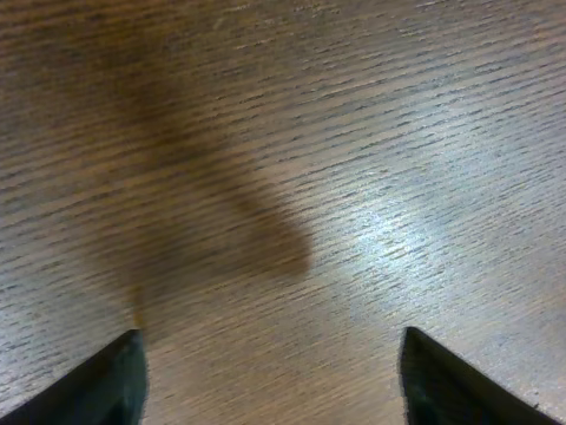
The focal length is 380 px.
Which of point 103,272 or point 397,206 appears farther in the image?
point 397,206

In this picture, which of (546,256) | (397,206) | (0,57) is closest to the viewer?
(0,57)

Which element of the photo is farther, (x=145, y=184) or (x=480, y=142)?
(x=480, y=142)

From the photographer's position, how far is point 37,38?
0.217 ft

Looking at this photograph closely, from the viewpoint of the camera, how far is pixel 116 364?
7.7cm

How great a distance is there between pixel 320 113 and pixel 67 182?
5.7 cm

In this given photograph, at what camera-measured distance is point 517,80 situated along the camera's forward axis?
10.6cm

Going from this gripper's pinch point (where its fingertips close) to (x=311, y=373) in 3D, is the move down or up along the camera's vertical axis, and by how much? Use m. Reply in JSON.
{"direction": "down", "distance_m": 0.019}

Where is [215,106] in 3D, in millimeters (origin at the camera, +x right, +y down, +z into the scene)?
(-14, -22, 81)

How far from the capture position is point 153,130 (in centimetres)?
7.9

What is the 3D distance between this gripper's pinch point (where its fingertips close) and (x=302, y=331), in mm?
24

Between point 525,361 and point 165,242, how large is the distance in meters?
0.171

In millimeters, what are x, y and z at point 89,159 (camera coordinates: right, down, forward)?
(-40, -11, 77)

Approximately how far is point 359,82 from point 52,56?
64 millimetres

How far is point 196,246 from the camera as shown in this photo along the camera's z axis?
93mm

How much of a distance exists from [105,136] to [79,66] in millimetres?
13

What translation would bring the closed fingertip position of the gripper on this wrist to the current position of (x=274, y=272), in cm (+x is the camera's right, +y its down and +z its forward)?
(0.0, -1.8, 0.9)

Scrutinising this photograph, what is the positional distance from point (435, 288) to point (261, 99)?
0.089m

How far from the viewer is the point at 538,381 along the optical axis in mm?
185

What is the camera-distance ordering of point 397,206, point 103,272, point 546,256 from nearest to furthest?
1. point 103,272
2. point 397,206
3. point 546,256

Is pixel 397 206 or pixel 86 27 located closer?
pixel 86 27

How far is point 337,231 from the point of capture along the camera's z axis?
4.19 inches

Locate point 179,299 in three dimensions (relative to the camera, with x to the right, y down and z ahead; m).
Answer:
(-0.027, 0.022, 0.098)

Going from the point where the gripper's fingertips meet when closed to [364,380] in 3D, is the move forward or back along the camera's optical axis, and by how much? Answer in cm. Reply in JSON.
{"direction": "forward", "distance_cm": 4.3}

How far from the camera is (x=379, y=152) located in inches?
3.95

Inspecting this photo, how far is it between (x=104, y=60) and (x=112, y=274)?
0.154 feet

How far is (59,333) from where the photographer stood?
9.0 centimetres
